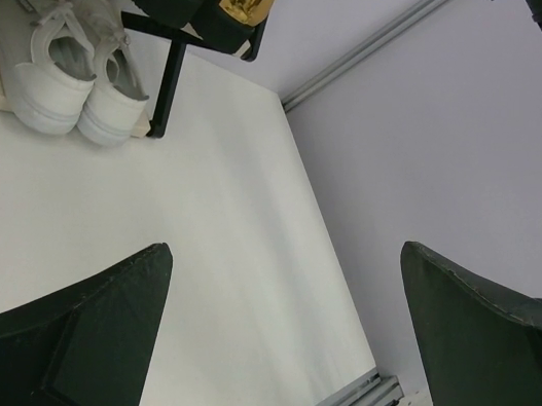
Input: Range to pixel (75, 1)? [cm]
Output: Around 52.1 cm.
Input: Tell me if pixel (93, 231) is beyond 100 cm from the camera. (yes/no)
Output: no
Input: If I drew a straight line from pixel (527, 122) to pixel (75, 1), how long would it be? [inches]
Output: About 31.3 in, straight-line.
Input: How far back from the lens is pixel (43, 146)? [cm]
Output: It's about 48.4 cm away.
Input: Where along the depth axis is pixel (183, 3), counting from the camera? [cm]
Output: Roughly 34.8 cm from the viewpoint.
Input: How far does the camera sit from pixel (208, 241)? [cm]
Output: 62.8 cm.
